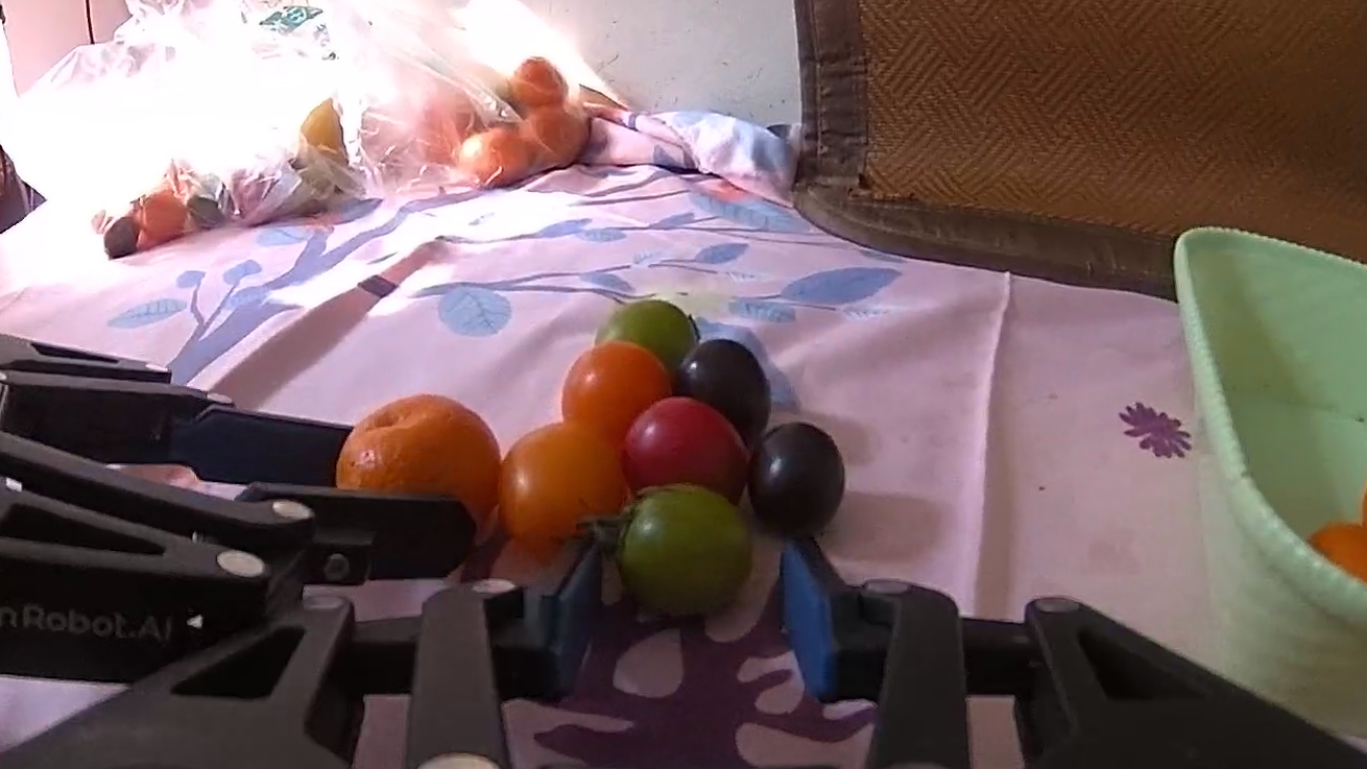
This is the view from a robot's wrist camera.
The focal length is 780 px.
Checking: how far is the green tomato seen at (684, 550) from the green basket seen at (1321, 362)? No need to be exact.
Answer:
0.23 metres
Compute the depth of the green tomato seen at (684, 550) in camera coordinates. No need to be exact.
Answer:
0.15 metres
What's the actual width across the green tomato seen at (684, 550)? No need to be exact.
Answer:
0.03 metres
